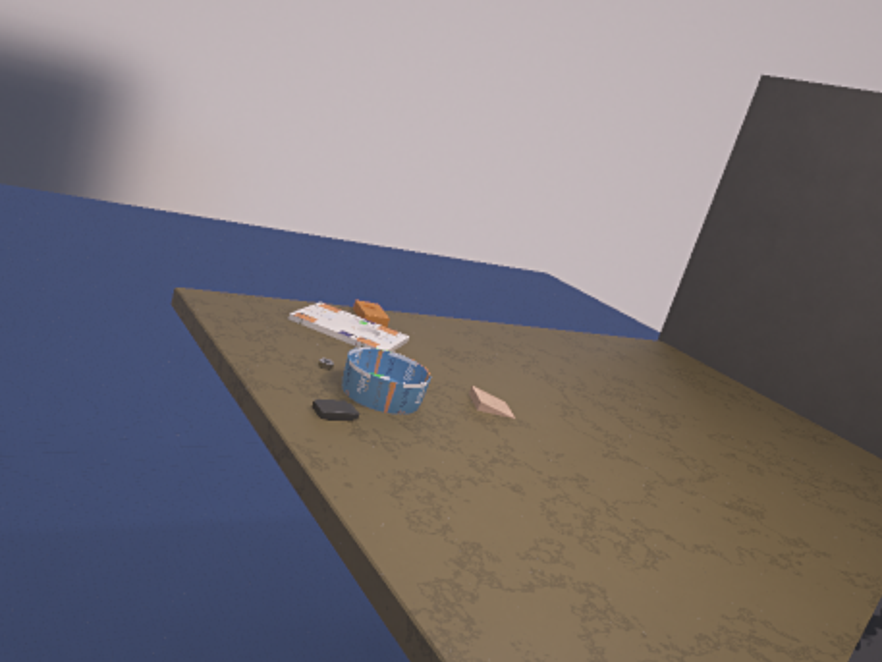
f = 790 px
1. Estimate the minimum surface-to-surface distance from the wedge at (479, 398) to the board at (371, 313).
225 mm.
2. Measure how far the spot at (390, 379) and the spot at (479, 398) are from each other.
115 mm.
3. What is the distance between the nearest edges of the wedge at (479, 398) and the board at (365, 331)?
130 mm.
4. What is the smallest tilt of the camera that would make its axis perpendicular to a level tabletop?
74 degrees.
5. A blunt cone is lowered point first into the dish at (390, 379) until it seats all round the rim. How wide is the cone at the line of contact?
100 mm.
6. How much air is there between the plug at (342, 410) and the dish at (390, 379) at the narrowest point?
27 mm.
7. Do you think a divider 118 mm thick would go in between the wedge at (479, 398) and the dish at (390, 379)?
Nope.
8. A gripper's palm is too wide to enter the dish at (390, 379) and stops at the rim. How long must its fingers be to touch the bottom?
32 mm.
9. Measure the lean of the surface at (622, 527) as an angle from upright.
90 degrees.
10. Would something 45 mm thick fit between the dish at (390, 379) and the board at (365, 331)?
Yep.
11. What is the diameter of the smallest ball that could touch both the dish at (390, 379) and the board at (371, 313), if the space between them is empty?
218 mm.
